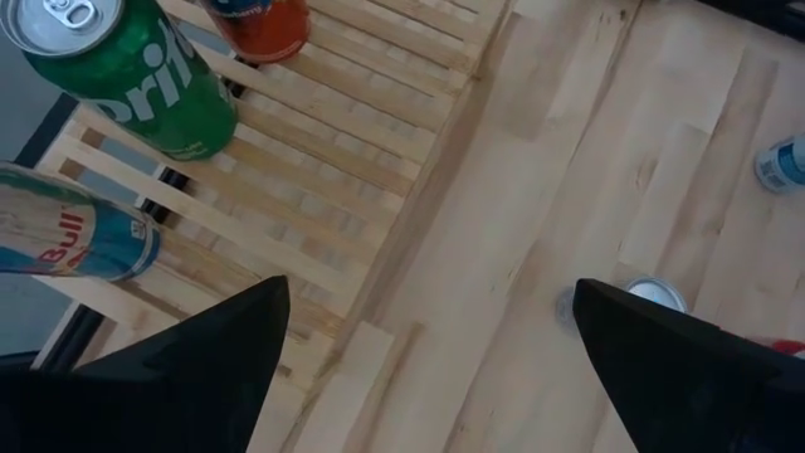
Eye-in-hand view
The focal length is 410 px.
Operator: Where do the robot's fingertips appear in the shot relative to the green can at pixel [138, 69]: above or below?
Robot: Below.
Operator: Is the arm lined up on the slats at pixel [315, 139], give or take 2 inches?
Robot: No.
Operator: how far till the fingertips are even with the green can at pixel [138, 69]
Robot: 4.4 inches.
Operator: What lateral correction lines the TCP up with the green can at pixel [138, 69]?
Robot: Left: 5.5 inches.
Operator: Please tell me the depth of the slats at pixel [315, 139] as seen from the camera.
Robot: 11.7 inches.
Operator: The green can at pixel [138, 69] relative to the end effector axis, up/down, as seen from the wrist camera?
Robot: Up: 2.4 inches.
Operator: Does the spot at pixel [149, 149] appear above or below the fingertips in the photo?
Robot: Above.
